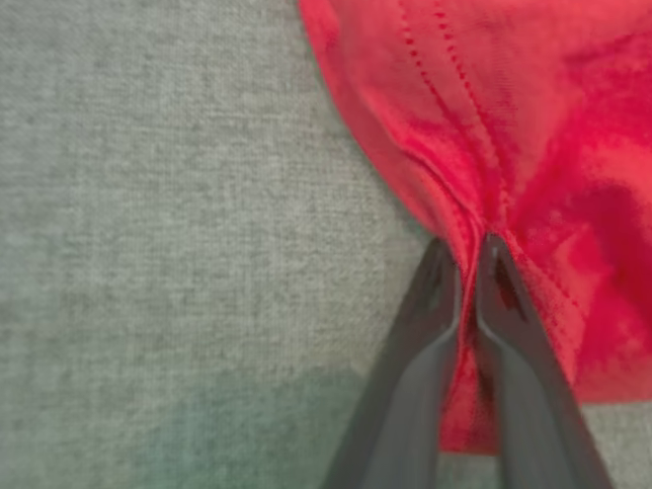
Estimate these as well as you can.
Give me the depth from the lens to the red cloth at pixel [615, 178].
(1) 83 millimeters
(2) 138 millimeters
(1)
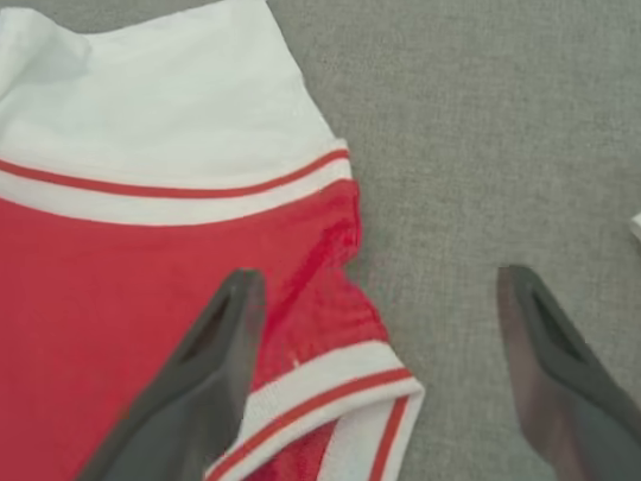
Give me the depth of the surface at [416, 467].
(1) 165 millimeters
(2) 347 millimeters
(1)
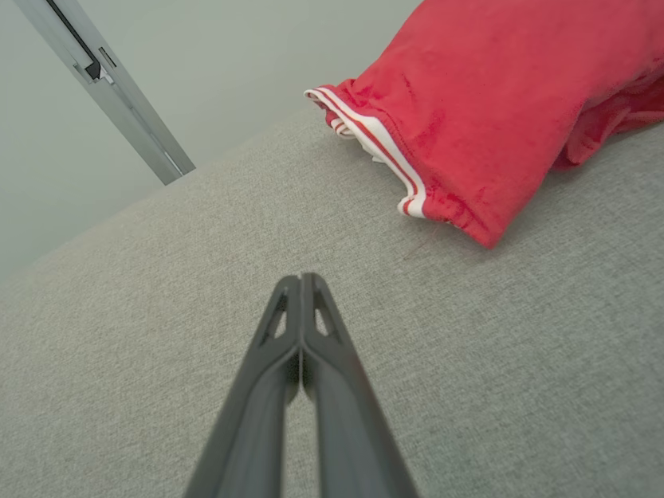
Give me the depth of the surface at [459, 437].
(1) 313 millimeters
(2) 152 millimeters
(2)
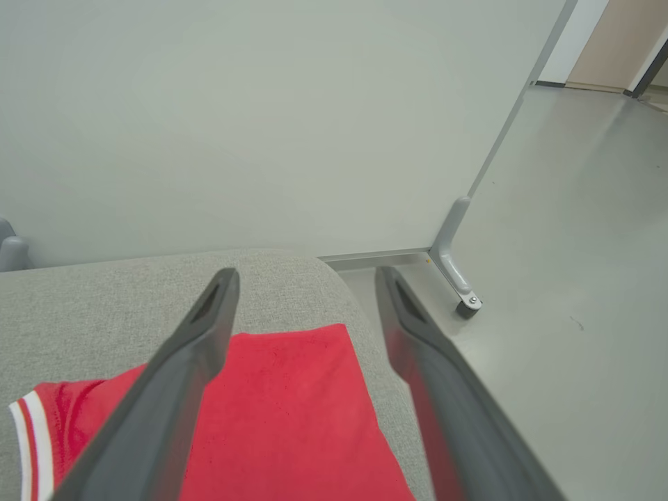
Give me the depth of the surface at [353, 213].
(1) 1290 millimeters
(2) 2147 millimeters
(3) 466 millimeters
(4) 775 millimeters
(4)
